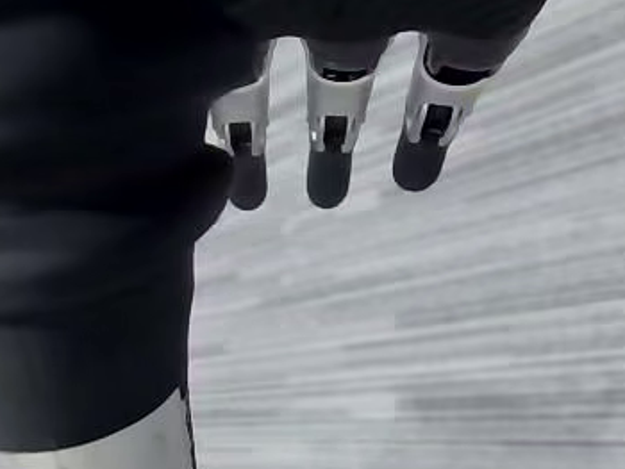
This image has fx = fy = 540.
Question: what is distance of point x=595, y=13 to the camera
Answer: approximately 68.6 centimetres

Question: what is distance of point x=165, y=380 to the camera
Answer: approximately 6.0 centimetres

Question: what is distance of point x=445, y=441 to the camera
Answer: approximately 58.8 centimetres

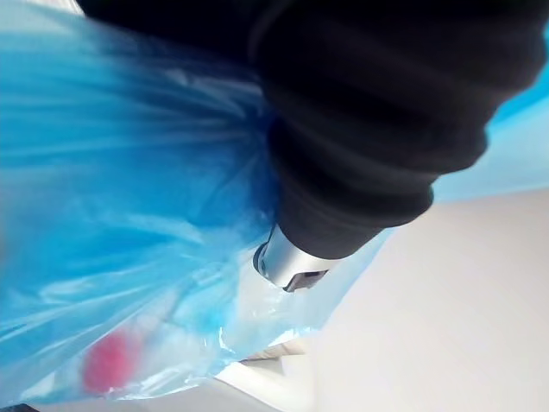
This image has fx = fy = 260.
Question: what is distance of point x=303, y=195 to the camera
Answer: approximately 9.8 centimetres

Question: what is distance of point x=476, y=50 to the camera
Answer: approximately 6.5 centimetres

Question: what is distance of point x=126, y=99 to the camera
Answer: approximately 12.3 centimetres

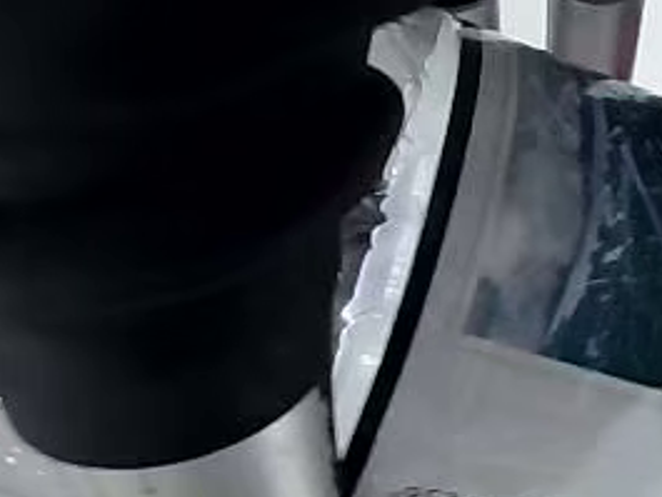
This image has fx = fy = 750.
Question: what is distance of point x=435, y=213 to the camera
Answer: approximately 7.3 centimetres

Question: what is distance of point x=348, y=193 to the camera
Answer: approximately 5.4 centimetres

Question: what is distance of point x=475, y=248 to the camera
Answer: approximately 7.3 centimetres

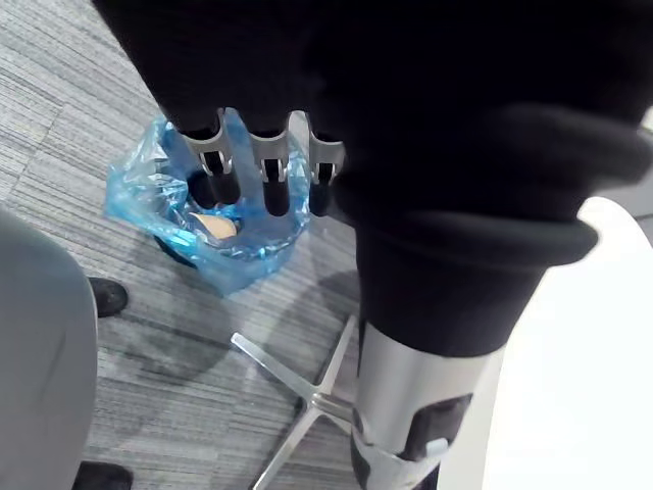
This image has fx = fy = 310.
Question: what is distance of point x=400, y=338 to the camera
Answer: approximately 6.7 centimetres

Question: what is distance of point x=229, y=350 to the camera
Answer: approximately 59.7 centimetres

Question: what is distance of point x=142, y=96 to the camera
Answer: approximately 55.6 centimetres

